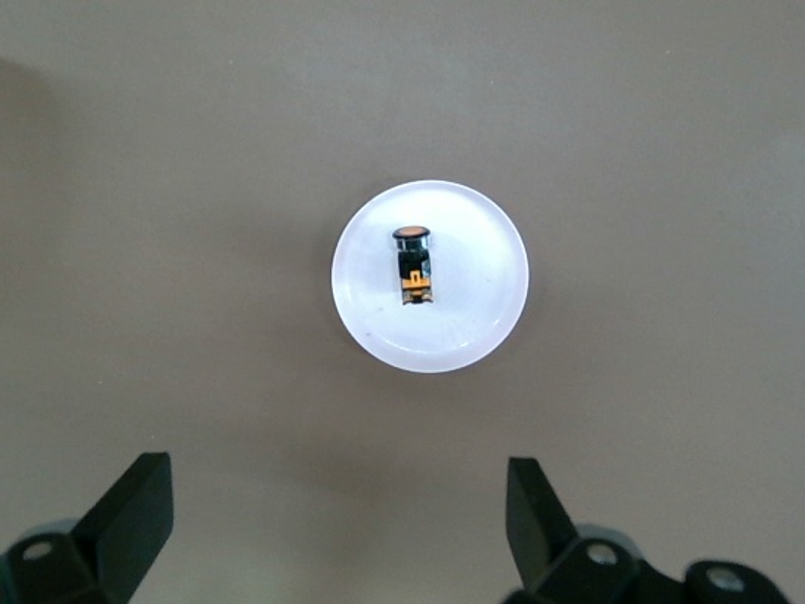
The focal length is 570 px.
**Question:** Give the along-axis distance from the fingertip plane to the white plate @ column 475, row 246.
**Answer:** Approx. 389 mm

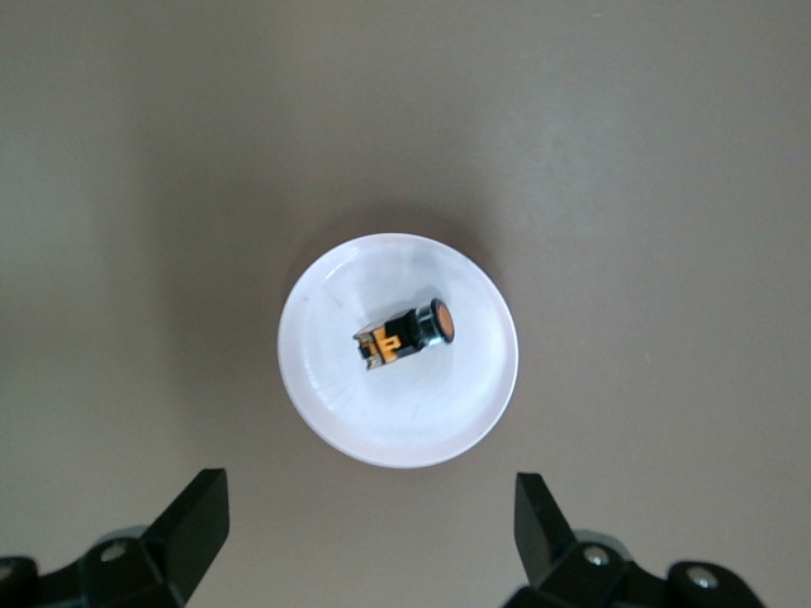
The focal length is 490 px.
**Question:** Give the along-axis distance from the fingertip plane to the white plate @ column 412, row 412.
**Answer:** Approx. 229 mm

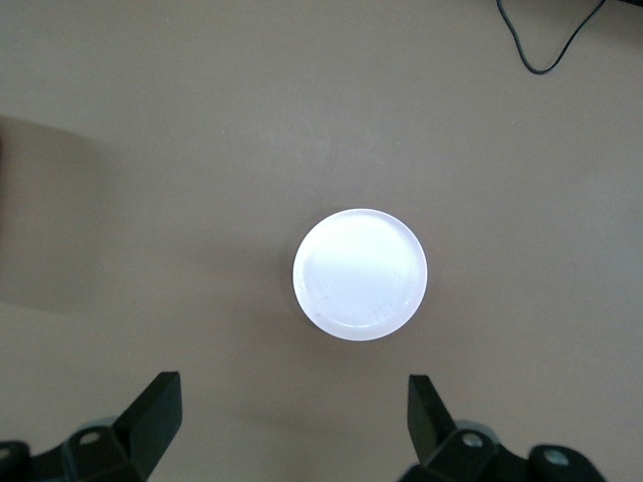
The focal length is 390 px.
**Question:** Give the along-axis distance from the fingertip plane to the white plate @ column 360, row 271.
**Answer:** Approx. 385 mm

